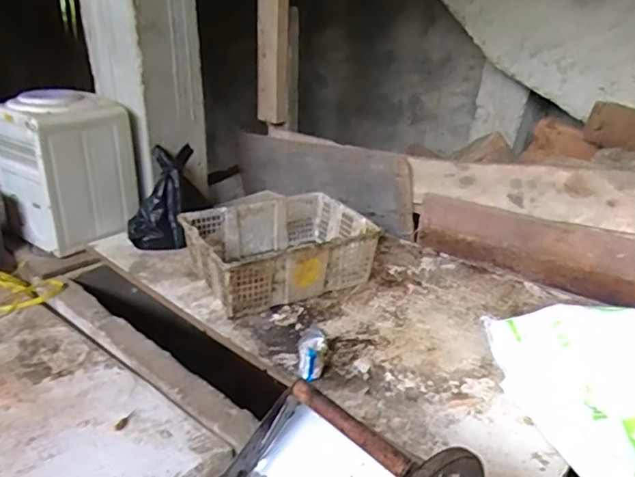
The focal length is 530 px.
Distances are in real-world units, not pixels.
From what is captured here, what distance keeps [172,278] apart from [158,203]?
10.39 inches

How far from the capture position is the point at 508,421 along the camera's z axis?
3.321ft

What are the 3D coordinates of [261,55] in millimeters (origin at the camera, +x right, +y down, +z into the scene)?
(-210, -691, 2005)

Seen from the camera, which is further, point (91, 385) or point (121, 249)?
point (121, 249)

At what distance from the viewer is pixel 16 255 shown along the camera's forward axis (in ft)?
5.278

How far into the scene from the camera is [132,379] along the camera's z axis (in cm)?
115.1

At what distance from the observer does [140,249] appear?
1599 millimetres

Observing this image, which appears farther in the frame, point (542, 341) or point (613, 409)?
point (542, 341)

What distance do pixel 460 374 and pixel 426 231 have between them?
67.3 cm

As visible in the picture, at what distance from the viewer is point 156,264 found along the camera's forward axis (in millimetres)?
1554

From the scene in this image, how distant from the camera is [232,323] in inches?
50.99

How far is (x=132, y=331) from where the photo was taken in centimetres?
130.8

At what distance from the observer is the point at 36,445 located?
3.179 feet

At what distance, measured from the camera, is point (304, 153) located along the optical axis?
2.019 meters

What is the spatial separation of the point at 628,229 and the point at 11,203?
5.963 feet

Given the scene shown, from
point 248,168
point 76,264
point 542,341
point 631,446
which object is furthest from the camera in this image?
point 248,168

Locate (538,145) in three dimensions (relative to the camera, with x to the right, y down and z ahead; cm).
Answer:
(107.7, -45.1, 258.5)

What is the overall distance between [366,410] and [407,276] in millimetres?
573

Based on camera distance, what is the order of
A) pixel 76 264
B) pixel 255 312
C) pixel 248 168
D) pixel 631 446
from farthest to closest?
pixel 248 168 > pixel 76 264 > pixel 255 312 > pixel 631 446

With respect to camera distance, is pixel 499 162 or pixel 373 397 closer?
pixel 373 397

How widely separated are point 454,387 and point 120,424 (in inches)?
26.48

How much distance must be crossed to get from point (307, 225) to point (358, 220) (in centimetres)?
23.2

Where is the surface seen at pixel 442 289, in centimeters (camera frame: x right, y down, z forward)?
(34.8, 14.1, 147.1)
